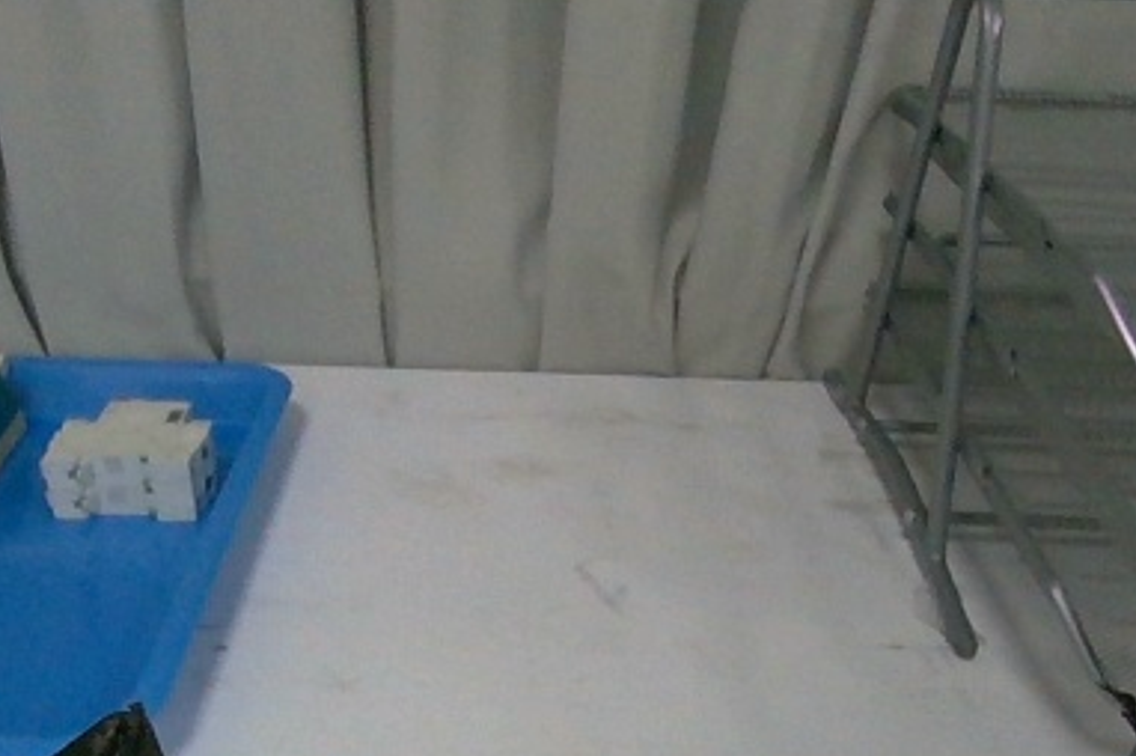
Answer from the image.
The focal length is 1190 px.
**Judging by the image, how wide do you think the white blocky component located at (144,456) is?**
85 mm

